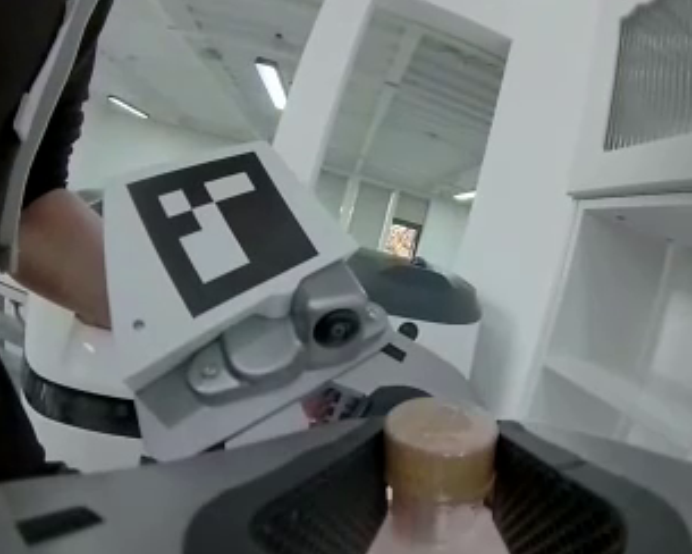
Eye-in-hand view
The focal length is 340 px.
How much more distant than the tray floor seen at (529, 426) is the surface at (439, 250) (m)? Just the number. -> Not in the image.
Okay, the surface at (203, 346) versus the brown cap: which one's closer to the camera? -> brown cap
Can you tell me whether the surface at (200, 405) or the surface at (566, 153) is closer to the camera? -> surface at (200, 405)
